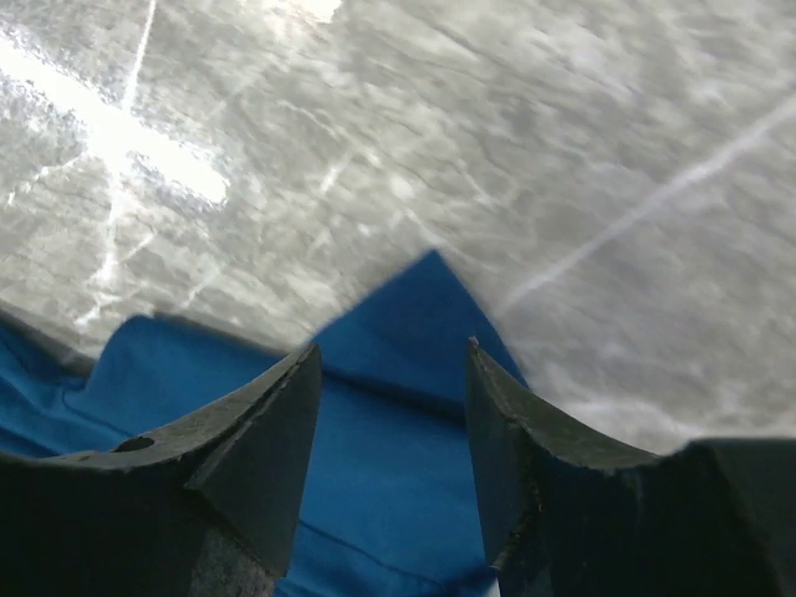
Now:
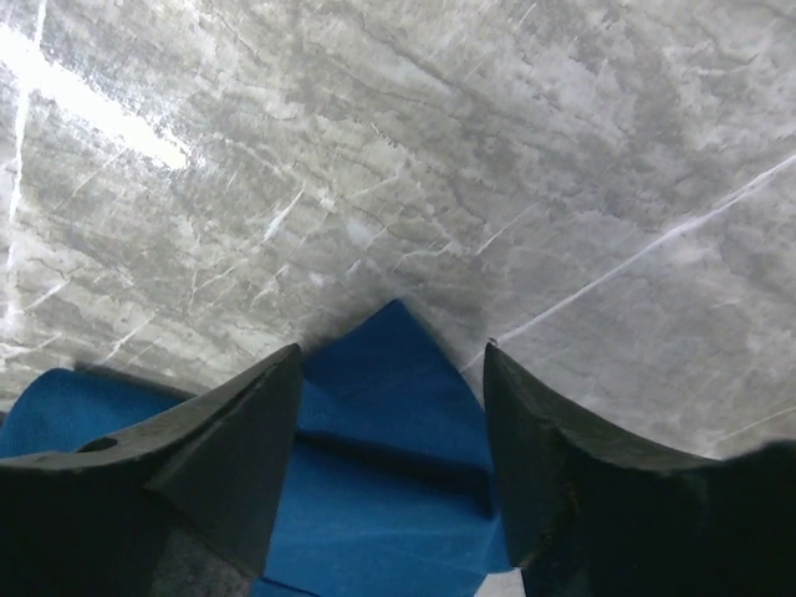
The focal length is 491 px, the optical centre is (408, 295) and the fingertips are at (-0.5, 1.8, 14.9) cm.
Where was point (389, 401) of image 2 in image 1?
[427, 346]
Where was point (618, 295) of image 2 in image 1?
[634, 243]
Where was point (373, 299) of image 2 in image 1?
[413, 248]
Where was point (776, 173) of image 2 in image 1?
[775, 124]
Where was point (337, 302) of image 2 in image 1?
[382, 252]
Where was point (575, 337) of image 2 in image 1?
[596, 285]
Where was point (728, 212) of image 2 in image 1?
[732, 161]
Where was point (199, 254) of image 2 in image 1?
[265, 208]
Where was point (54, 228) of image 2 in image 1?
[148, 187]
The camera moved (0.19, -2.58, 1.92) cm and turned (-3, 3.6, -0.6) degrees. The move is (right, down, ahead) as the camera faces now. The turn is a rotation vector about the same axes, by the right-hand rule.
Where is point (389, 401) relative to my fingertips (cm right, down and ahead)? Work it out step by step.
In image 1: (427, 346)
Lens distortion: small
Without the rotation = (427, 346) rotated by (3, -3.6, 0.6) degrees = (396, 320)
Disparity in y = 320 - 401 = -81 px
Pixels from centre = 320 - 295 = 25 px
Depth = (focal length * move down - pixels from centre * move ahead) / disparity = (491 * (-2.58) - 25 * 1.92) / (-81) = (-1266.78 - 48) / (-81) = -1314.78 / (-81) = 16.2 cm
Right of the camera = (x - centre x) * depth / focal length = (389 - 408) * 16.2 / 491 = -0.6 cm
Down from the camera = (y - centre y) * depth / focal length = (401 - 295) * 16.2 / 491 = 3.5 cm
Offset = (right, down, depth) - fingertips = (-0.6, 3.5, 16.2) - (-0.5, 1.8, 14.9) = (-0.1, 1.7, 1.3) cm
If I closed now, would that point be between the fingertips? no
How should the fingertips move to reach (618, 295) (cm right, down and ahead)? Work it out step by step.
In image 1: (634, 243)
Lens distortion: small
Without the rotation = (634, 243) rotated by (3, -3.6, 0.6) degrees = (600, 221)
Disparity in y = 221 - 295 = -74 px
Pixels from centre = 221 - 295 = -74 px
Depth = (focal length * move down - pixels from centre * move ahead) / disparity = (491 * (-2.58) - (-74) * 1.92) / (-74) = (-1266.78 - (-142.08)) / (-74) = -1124.7 / (-74) = 15.2 cm
Right of the camera = (x - centre x) * depth / focal length = (618 - 408) * 15.2 / 491 = 6.5 cm
Down from the camera = (y - centre y) * depth / focal length = (295 - 295) * 15.2 / 491 = 0.0 cm
Offset = (right, down, depth) - fingertips = (6.5, 0.0, 15.2) - (-0.5, 1.8, 14.9) = (7.0, -1.8, 0.3) cm
If I closed now, would that point be between the fingertips? no
